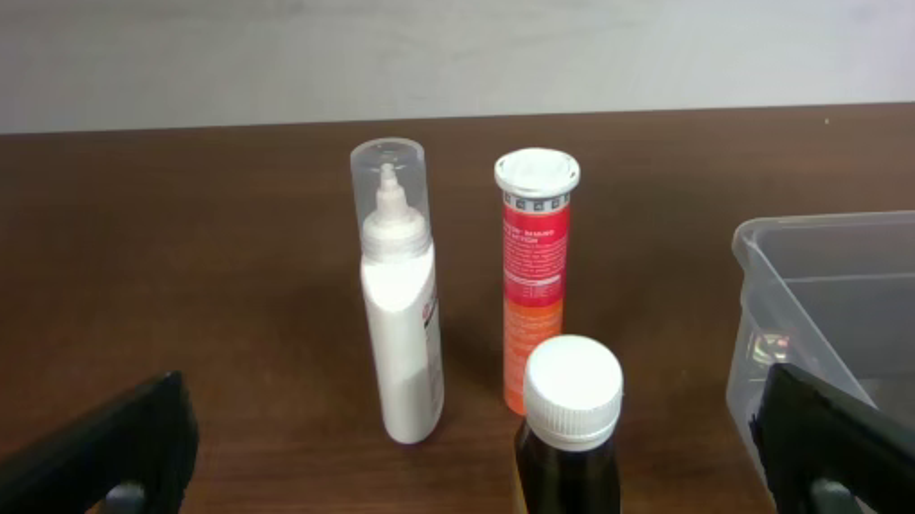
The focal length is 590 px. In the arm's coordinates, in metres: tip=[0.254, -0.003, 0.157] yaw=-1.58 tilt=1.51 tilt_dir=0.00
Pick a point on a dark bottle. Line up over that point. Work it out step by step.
Dark bottle: at (574, 376)
Where the gripper would land: below the image
Error right in the image: about 0.027 m
Error up in the image: about 0.059 m
Image right, in the arm's axes = (cos(yaw), sin(yaw)) = (cos(-1.58), sin(-1.58)) = (-0.009, -1.000)
Image up, in the arm's axes = (-sin(yaw), cos(yaw)) = (1.000, -0.009)
Move = error right * image right + error up * image up = 0.027 * (-0.009, -1.000) + 0.059 * (1.000, -0.009) = (0.059, -0.028) m
Goal = tip + move = (0.254, -0.003) + (0.059, -0.028) = (0.313, -0.031) m
Length of the move = sqrt(0.059^2 + (-0.028)^2) = 0.065 m
Lined up to begin with (within 0.02 m)? 0.065 >= 0.02, so no
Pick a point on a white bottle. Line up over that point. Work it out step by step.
White bottle: at (398, 263)
Where the gripper would land: below the image
Error right in the image: about -0.036 m
Error up in the image: about 0.130 m
Image right, in the arm's axes = (cos(yaw), sin(yaw)) = (cos(-1.58), sin(-1.58)) = (-0.009, -1.000)
Image up, in the arm's axes = (-sin(yaw), cos(yaw)) = (1.000, -0.009)
Move = error right * image right + error up * image up = -0.036 * (-0.009, -1.000) + 0.130 * (1.000, -0.009) = (0.130, 0.035) m
Goal = tip + move = (0.254, -0.003) + (0.130, 0.035) = (0.384, 0.032) m
Length of the move = sqrt(0.130^2 + 0.035^2) = 0.135 m
Lined up to begin with (within 0.02 m)? 0.135 >= 0.02, so no
